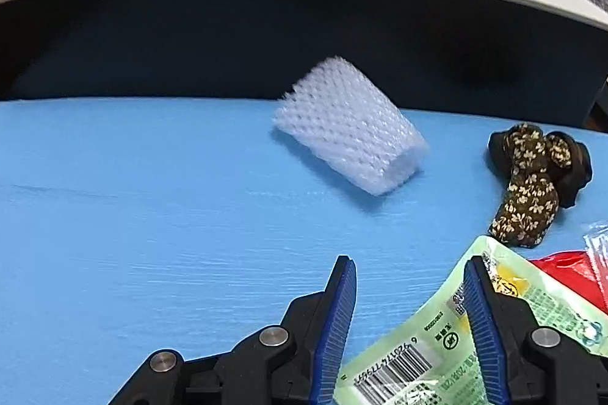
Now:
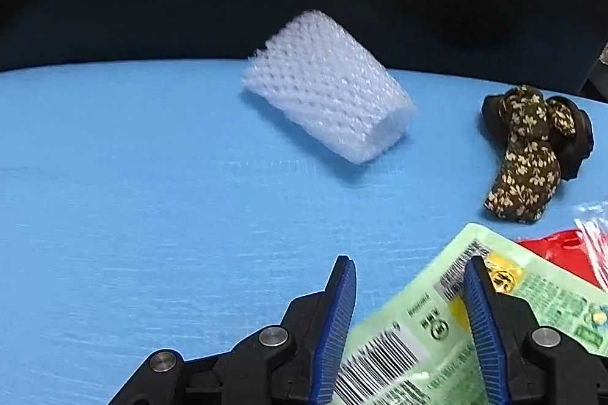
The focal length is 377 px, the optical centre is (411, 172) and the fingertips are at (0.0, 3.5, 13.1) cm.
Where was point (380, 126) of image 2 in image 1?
[396, 162]
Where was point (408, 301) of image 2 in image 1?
[424, 318]
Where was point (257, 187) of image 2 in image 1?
[287, 215]
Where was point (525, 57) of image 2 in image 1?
[531, 94]
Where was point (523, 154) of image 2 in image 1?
[524, 185]
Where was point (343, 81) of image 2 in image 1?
[363, 123]
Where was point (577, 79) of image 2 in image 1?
[580, 112]
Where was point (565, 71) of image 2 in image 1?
[568, 106]
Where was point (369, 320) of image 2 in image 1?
[389, 335]
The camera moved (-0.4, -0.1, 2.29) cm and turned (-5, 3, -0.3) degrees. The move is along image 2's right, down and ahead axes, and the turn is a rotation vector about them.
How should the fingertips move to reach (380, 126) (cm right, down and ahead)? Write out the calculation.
Same point in image 1: (396, 162)
Lens distortion: small
Corrected for the turn = (396, 162) rotated by (5, -3, 0.3) degrees = (376, 129)
Parallax in x = 376 − 380 = -4 px, too small to triangulate
Depth ≈ 16.7 cm
Right of the camera = (x − centre x) × depth ÷ focal length = (380 − 411) × 16.7 ÷ 377 = -1.4 cm
Down from the camera = (y − centre y) × depth ÷ focal length = (126 − 172) × 16.7 ÷ 377 = -2.0 cm
From the fingertips = (right, down, depth) − fingertips = (-1.4, -2.0, 16.7) − (0.0, 3.5, 13.1) = (-1.4, -5.5, 3.6) cm
If I closed now, would that point be between the fingertips? no
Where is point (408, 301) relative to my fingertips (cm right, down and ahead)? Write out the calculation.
Same point in image 1: (424, 318)
Lens distortion: too large to triangulate
Depth ≈ 12.2 cm
Right of the camera ≈ -0.1 cm
Down from the camera ≈ 4.4 cm
From the fingertips = (right, down, depth) − fingertips = (-0.1, 4.4, 12.2) − (0.0, 3.5, 13.1) = (-0.1, 0.9, -0.9) cm
If I closed now, would that point be between the fingertips? yes
